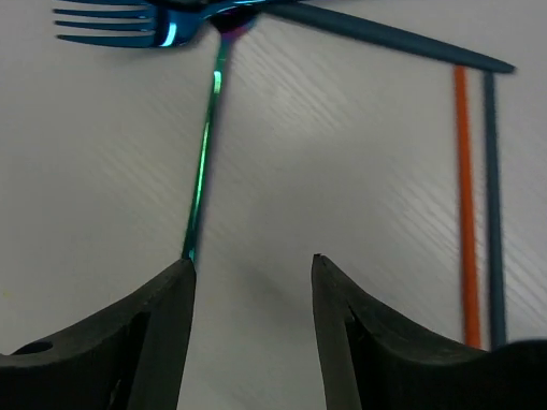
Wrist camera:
- What's the camera's distance to the dark blue stick near (491, 208)?
A. 182 millimetres
B. 39 millimetres
C. 84 millimetres
D. 392 millimetres
- A. 182 millimetres
- What's the lateral misalignment of the dark blue stick near (491, 208) relative to the jaws?
A. left: 102 millimetres
B. right: 102 millimetres
- B. right: 102 millimetres
- Distance of the orange stick near (465, 208) from the gripper fingertips?
A. 99 millimetres
B. 216 millimetres
C. 67 millimetres
D. 146 millimetres
- A. 99 millimetres
